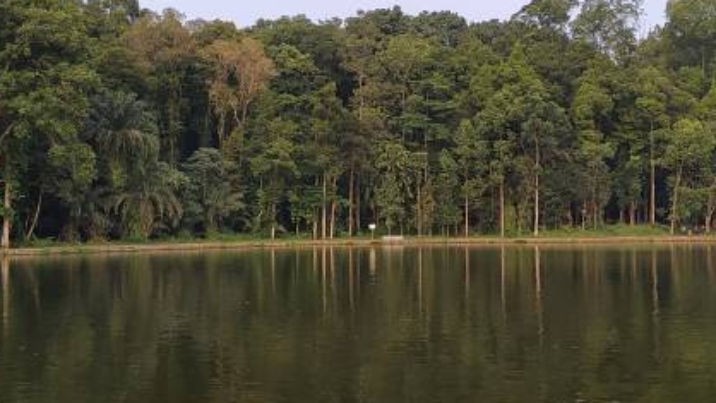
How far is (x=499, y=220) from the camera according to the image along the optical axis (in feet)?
228

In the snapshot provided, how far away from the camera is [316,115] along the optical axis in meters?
67.7

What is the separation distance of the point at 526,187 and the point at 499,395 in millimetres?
55418

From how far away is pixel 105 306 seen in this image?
25.7 metres

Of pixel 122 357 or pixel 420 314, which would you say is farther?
pixel 420 314

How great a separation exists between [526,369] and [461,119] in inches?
2216

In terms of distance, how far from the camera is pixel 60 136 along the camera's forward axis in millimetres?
49603

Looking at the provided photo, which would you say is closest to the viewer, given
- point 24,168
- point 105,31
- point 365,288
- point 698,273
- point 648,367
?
point 648,367

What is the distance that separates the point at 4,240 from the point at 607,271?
30.7m

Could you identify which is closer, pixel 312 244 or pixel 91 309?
pixel 91 309

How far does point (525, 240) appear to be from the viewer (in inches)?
2531

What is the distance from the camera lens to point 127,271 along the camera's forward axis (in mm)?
38474

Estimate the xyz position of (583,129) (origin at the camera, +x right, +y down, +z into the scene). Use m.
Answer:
(17.04, -5.44, 71.31)

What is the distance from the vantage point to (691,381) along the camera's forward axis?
565 inches

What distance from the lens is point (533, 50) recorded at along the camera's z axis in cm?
7668

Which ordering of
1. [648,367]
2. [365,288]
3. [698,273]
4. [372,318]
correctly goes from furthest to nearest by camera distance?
[698,273], [365,288], [372,318], [648,367]

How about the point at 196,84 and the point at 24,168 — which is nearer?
the point at 24,168

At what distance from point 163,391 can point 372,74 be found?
60.3 metres

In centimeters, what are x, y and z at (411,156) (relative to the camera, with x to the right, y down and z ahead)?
(382, -314, 6708)

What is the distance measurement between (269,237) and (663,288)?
1520 inches

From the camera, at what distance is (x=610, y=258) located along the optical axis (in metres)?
47.9

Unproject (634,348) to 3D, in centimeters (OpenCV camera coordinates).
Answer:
(511, 272, 1746)

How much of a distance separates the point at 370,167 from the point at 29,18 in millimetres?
26435
